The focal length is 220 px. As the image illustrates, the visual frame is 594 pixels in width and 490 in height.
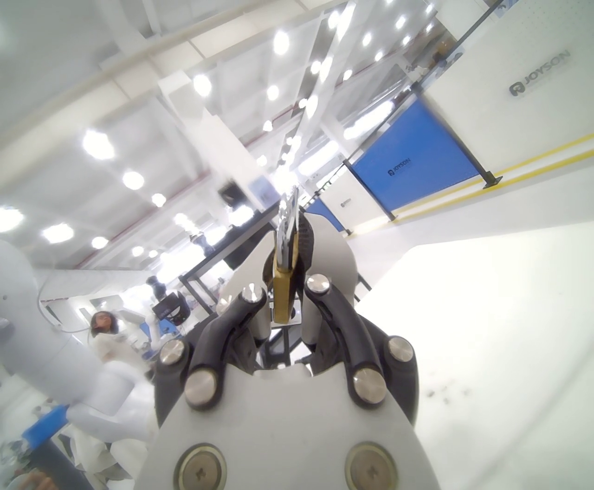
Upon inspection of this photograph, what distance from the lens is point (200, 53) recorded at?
2.237 m

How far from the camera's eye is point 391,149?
2.592 m

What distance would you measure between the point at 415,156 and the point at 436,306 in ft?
8.140

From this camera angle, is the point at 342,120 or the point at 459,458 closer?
the point at 459,458

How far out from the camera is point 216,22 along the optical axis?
2270 millimetres

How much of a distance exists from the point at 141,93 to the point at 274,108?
252.8 cm

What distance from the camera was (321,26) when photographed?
3.226 metres

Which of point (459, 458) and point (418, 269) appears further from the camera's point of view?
point (418, 269)

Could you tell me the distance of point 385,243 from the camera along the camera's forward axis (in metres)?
2.821

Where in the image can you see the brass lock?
[281,287]

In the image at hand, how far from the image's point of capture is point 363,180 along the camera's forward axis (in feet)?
10.853

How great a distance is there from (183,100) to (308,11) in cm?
188.0

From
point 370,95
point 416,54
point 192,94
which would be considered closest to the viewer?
point 192,94

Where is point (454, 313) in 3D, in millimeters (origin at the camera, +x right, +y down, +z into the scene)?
(275, 136, 376)

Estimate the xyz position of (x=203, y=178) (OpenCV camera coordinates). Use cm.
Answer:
(-191.2, -116.0, 459.0)

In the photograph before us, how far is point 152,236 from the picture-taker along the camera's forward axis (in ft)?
16.370

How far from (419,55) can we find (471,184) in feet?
12.418

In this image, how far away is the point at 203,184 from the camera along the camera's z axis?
184.98 inches
